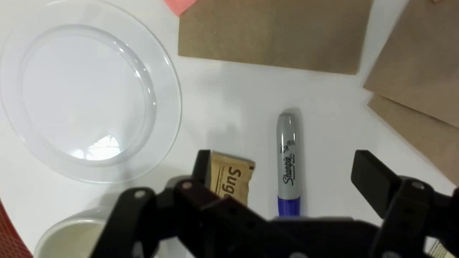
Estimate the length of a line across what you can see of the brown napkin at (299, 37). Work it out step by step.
True size ≈ 15.7 cm
Endpoints: (179, 37), (364, 37)
Size in the image = 364 - 179 = 185 px
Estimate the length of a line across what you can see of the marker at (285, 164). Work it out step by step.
True size ≈ 1.8 cm
Endpoints: (277, 164), (297, 164)
Size in the image = 297 - 277 = 20 px
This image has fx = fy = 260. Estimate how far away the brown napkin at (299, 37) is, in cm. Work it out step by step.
Depth = focal length * true size / size in the image = 260 * 15.7 / 185 = 22.1 cm
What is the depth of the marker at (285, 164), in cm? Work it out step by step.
Depth = focal length * true size / size in the image = 260 * 1.8 / 20 = 23.4 cm
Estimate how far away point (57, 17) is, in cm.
23.7
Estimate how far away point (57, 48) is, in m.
0.245
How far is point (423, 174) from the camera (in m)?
0.255
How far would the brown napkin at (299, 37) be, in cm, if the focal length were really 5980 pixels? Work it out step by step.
Depth = focal length * true size / size in the image = 5980 * 15.7 / 185 = 507.5 cm
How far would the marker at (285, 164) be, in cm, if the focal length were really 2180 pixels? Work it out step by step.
Depth = focal length * true size / size in the image = 2180 * 1.8 / 20 = 196.2 cm
